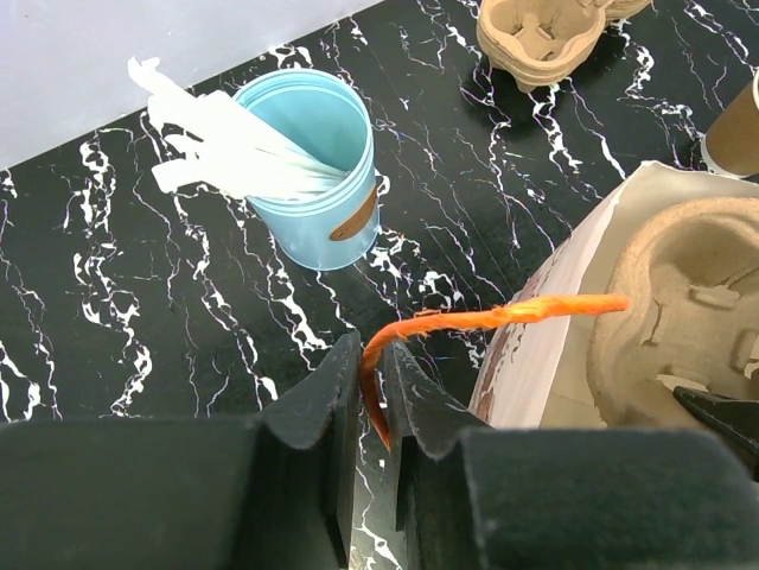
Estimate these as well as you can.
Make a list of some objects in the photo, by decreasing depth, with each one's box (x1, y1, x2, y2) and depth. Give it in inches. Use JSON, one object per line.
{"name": "brown paper cup", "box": [701, 72, 759, 178], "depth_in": 16.9}
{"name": "light blue cup", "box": [234, 69, 380, 271], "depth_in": 14.4}

